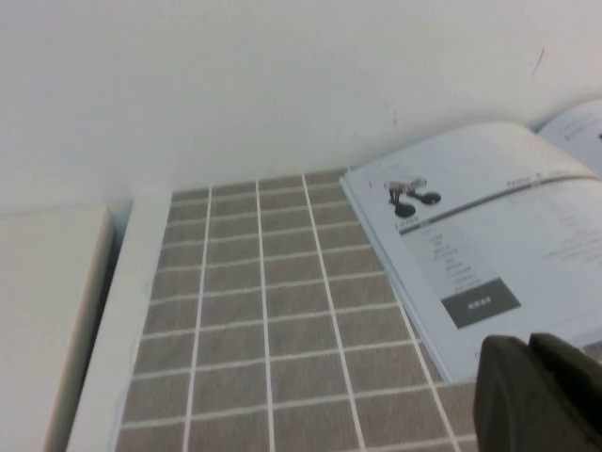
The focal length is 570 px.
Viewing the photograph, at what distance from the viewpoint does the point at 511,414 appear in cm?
8.6

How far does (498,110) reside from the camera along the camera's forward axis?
23.93 inches

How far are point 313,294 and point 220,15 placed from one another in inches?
10.44

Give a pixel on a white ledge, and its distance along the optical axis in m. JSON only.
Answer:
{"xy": [56, 312], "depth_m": 0.451}

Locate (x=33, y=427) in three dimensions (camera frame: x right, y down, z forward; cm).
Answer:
(-16.3, 12.0, 35.4)

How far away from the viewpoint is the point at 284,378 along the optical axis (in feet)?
1.19

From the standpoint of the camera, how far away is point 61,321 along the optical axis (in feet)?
1.44

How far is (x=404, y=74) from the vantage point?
1.871ft

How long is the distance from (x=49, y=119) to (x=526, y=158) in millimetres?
444

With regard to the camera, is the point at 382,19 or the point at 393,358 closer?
the point at 393,358

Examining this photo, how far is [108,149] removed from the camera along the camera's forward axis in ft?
1.87

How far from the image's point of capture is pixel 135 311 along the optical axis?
1.442 feet

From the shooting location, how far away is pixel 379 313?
407 mm

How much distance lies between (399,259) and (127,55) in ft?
1.00

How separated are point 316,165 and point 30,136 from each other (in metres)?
0.28

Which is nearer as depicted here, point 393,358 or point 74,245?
point 393,358

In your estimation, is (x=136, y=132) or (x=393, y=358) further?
(x=136, y=132)

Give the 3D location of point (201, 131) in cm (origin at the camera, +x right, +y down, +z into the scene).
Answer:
(-9.7, -10.4, 57.3)
